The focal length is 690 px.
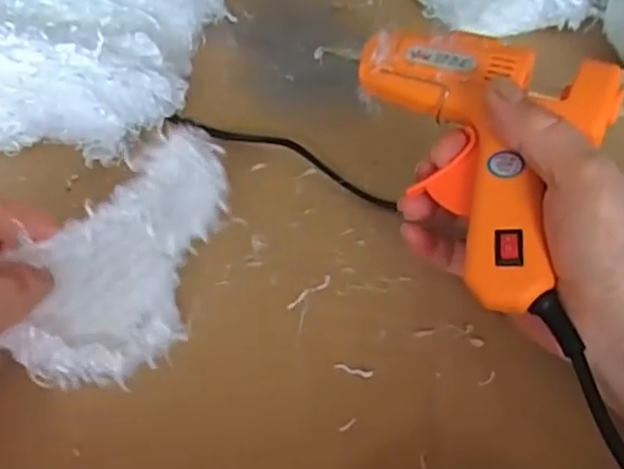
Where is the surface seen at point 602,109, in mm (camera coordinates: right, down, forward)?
(118, -51, 282)

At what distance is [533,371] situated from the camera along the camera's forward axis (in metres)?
0.301

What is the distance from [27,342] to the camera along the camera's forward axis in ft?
0.932

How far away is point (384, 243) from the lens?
0.356 m

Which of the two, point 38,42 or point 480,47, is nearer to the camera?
point 480,47

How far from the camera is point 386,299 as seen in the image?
1.090 ft

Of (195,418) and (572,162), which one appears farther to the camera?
(195,418)

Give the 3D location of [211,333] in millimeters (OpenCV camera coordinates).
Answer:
(-46, 46, 317)

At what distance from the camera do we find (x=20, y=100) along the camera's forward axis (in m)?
0.379

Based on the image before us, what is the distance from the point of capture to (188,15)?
0.444 meters

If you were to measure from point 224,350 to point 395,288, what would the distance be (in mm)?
88

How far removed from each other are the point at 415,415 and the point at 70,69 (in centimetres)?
25.8

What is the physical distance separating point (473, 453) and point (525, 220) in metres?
0.097

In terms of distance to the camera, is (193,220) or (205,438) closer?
(205,438)

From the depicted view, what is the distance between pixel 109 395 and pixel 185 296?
0.195ft

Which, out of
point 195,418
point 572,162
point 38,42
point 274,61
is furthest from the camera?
point 274,61

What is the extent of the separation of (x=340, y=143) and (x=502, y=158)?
0.143 metres

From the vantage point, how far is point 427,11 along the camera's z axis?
1.662ft

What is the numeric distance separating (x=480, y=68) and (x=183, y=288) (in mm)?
170

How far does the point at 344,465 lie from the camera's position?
275 millimetres

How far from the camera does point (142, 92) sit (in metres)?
0.391

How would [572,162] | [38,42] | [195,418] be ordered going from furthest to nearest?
1. [38,42]
2. [195,418]
3. [572,162]

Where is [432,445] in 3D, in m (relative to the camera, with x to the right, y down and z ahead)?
(0.049, 0.086, 0.282)
